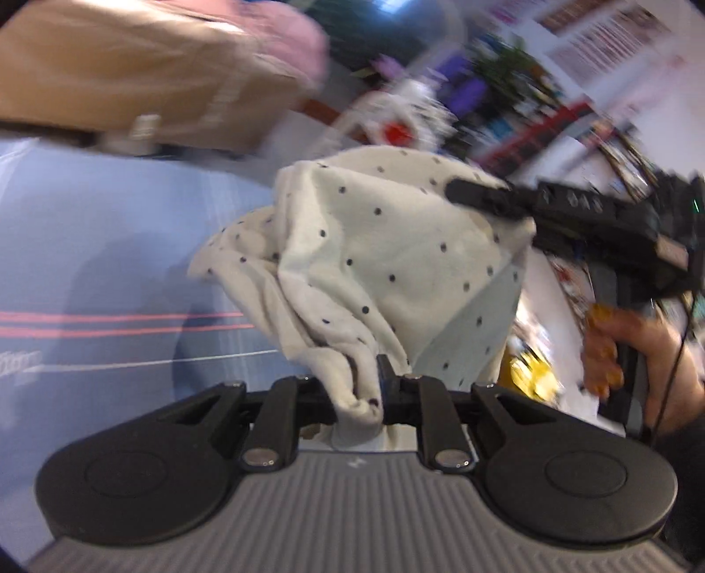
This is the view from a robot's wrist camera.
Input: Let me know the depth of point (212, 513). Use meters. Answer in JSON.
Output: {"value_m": 0.044}
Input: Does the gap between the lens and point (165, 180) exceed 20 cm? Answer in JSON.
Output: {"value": true}
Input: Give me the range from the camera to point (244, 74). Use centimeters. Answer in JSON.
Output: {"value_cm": 79.2}
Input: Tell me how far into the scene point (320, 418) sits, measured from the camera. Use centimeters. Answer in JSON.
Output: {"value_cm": 9.7}
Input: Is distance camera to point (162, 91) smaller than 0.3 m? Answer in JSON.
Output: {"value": false}
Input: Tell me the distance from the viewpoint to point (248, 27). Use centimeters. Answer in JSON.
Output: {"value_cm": 75.8}
